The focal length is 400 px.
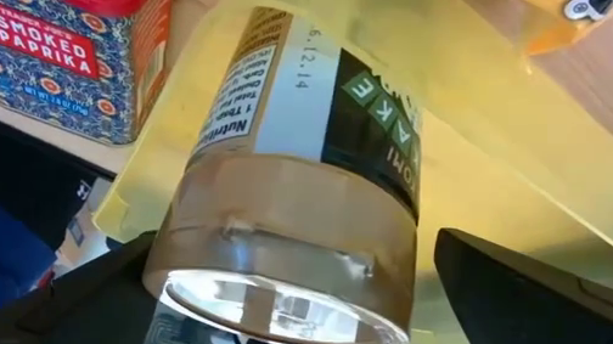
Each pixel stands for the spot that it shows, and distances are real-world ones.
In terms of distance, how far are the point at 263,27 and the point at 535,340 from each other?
93mm

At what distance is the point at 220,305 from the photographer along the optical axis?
0.330 ft

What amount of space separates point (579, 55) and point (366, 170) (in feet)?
0.365

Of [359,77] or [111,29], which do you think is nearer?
[359,77]

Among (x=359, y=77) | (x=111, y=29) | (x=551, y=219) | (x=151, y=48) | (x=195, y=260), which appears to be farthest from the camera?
(x=551, y=219)

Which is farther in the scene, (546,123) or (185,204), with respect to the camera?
(546,123)

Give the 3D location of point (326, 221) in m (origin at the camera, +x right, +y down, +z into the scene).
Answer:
(0.004, 0.009, 0.075)

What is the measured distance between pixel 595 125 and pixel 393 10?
0.114 meters

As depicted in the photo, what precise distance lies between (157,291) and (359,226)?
4.7cm

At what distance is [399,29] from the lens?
102 mm

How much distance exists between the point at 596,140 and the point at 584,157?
1.9 centimetres

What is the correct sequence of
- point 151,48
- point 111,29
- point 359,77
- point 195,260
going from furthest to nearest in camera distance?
point 151,48
point 111,29
point 359,77
point 195,260

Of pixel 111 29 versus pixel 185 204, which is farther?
pixel 111 29

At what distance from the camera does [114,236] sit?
0.204 metres

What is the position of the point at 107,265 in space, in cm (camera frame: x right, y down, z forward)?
(-4.1, 2.0, 7.9)

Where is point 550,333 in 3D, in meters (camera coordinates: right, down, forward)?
(0.046, 0.031, 0.078)

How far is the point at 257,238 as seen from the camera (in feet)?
0.232

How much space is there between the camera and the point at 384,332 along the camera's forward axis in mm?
84

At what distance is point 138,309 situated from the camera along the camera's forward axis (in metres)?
0.085

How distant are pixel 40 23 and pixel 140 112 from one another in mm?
46

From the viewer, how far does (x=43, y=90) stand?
0.146m

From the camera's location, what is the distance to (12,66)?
0.138 metres

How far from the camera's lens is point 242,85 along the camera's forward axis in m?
0.093
